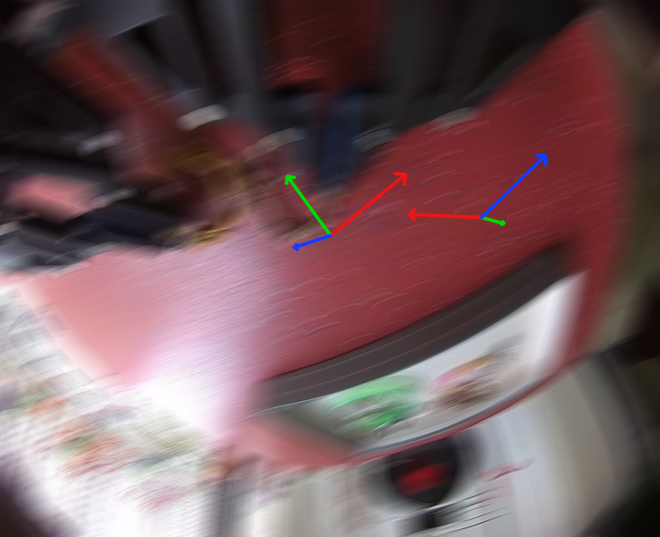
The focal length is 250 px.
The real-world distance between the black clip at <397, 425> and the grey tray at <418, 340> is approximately 17.1cm.
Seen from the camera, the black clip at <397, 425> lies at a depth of 25.3cm.
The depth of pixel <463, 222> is 14.2cm.
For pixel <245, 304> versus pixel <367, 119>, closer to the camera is pixel <367, 119>.
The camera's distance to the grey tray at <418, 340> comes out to 16.8cm.
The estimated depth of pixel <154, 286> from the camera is 16.4cm.
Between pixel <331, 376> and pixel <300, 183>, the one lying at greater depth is pixel <331, 376>.
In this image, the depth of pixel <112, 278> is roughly 16.0cm.
